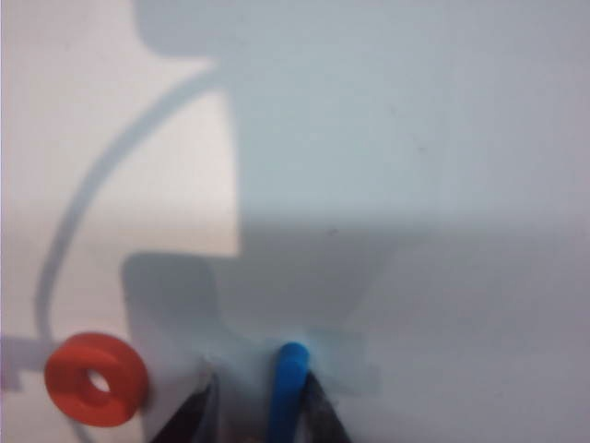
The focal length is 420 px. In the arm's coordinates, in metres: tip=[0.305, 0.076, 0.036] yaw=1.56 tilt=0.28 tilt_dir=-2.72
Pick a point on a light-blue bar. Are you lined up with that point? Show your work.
Light-blue bar: pixel (290, 388)
Spot straight below the gripper: (267, 365)
Gap right in the picture ≈ 0.007 m
Gap up in the picture ≈ -0.001 m
Picture right, in the arm's axes = (cos(yaw), sin(yaw)) = (cos(1.56), sin(1.56)) = (0.011, 1.000)
Picture up, in the arm's axes = (-sin(yaw), cos(yaw)) = (-1.000, 0.011)
Move = gap right * picture right + gap up * picture up = 0.007 * (0.011, 1.000) + (-0.001) * (-1.000, 0.011) = (0.001, 0.007) m
New position = tip + move = (0.305, 0.076) + (0.001, 0.007) = (0.306, 0.083) m
Distance to move = sqrt(0.001^2 + 0.007^2) = 0.007 m
Lined up (within 0.02 m)? 0.007 < 0.02, so yes
